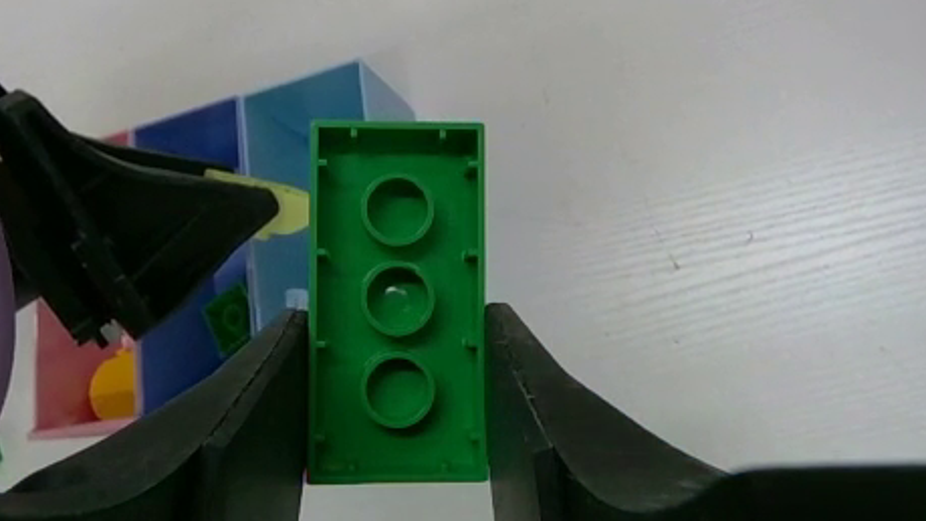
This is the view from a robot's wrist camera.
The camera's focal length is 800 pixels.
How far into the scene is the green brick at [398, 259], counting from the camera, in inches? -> Approximately 5.6 inches
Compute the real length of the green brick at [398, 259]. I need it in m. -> Approximately 0.062 metres
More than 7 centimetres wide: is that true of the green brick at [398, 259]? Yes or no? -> No
